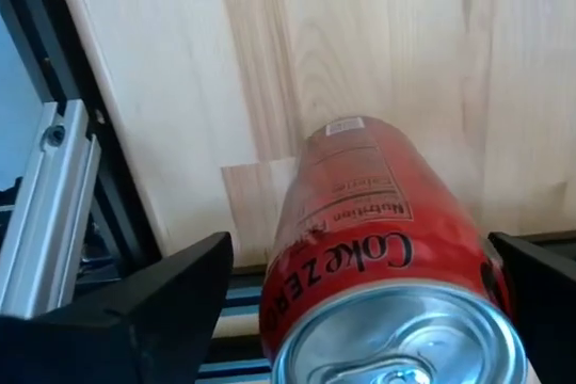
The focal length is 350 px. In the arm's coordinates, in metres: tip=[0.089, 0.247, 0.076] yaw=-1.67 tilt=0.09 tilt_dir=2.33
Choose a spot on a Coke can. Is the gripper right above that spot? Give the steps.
Coke can: at (385, 278)
Where the gripper would land: (366, 252)
Error right in the image ≈ 0.002 m
Error up in the image ≈ 0.019 m, ignoring height (the point only appears below the landing spot because of the viewpoint)
Image right, in the arm's axes = (cos(yaw), sin(yaw)) = (cos(-1.67), sin(-1.67)) = (-0.099, -0.995)
Image up, in the arm's axes = (-sin(yaw), cos(yaw)) = (0.995, -0.099)
Move = error right · image right + error up · image up = 0.002 · (-0.099, -0.995) + 0.019 · (0.995, -0.099) = (0.019, -0.004) m
Goal = tip + move = (0.089, 0.247) + (0.019, -0.004) = (0.108, 0.243) m
Distance to move = √(0.019² + (-0.004)²) = 0.019 m
Lined up (within 0.02 m)? 0.019 < 0.02, so yes
